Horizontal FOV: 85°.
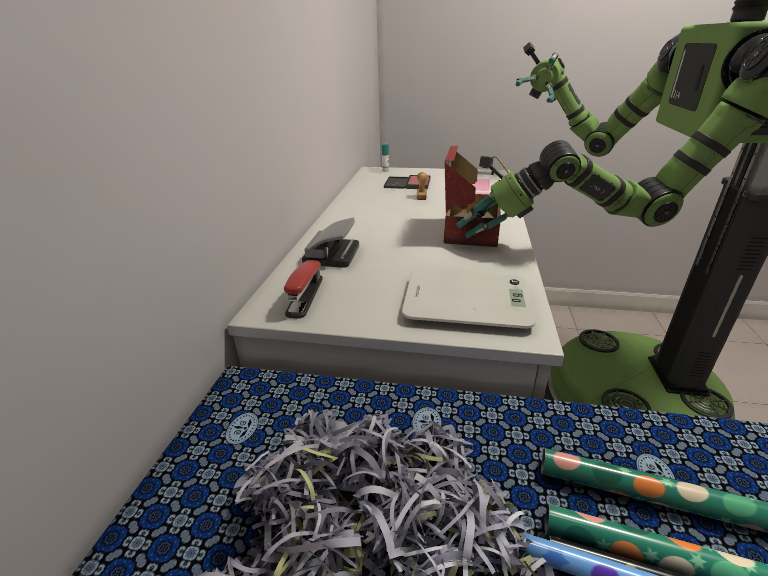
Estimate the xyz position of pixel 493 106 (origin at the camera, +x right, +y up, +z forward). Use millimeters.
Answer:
(468, 776, 1809)

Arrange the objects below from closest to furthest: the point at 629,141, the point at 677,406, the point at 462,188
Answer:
the point at 462,188, the point at 677,406, the point at 629,141

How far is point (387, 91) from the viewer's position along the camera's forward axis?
1853 mm

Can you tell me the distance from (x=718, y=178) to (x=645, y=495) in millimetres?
1865

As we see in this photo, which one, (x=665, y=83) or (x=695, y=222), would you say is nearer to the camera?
(x=665, y=83)

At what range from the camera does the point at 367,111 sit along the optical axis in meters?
1.673

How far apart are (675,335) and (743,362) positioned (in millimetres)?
799

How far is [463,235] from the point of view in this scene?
3.184 ft

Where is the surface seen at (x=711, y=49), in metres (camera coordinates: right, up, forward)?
(0.700, 0.510, 0.904)

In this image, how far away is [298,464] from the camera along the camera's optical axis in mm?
471

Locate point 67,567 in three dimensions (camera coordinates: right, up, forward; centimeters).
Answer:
(-33.5, -29.6, 44.8)

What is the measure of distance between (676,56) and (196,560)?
1412 millimetres

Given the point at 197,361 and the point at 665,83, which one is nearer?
the point at 197,361

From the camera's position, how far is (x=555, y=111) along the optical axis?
5.833 ft

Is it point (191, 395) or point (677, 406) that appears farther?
point (677, 406)

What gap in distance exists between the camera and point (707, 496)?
46.9cm

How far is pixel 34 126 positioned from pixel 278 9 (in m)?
0.628

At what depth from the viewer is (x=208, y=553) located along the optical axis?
18.00 inches

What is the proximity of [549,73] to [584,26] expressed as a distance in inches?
23.50

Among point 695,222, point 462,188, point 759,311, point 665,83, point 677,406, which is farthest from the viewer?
point 759,311

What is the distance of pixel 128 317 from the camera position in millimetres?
509

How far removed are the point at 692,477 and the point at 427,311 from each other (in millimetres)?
411

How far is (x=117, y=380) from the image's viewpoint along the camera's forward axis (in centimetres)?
49.8
